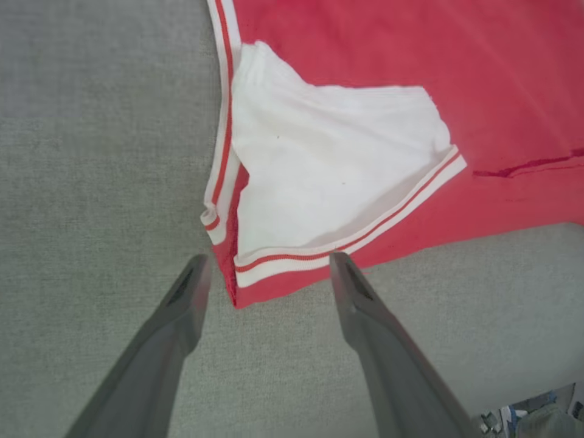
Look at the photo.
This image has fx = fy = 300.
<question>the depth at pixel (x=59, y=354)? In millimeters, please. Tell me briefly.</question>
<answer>I'd estimate 151 millimeters.</answer>
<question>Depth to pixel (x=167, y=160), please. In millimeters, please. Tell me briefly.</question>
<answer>Depth: 161 millimeters.</answer>
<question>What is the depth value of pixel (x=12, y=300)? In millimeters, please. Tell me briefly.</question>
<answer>Close to 141 millimeters.</answer>
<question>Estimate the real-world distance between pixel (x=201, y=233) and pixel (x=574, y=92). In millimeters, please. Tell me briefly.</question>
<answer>Around 341 millimeters.</answer>
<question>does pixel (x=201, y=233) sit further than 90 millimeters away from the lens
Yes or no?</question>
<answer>yes</answer>
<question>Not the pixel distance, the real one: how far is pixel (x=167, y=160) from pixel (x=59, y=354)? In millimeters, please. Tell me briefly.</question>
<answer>Just about 119 millimeters.</answer>
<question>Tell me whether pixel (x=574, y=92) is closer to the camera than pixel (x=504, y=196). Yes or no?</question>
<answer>no</answer>
